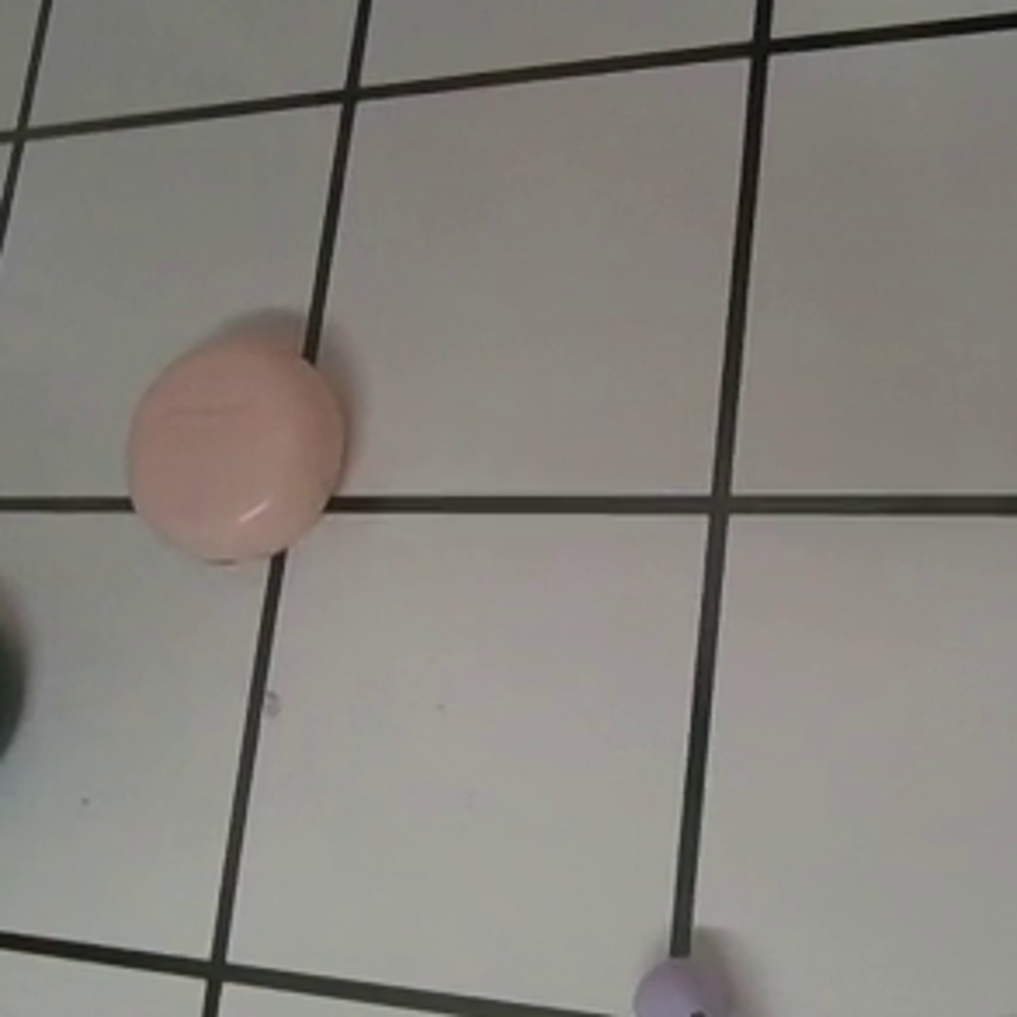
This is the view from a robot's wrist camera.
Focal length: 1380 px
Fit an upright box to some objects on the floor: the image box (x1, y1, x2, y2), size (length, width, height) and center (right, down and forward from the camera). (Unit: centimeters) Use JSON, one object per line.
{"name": "pink round case", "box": [128, 330, 347, 562], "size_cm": [4.7, 4.4, 1.9], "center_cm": [-5.5, -1.0, 30.5]}

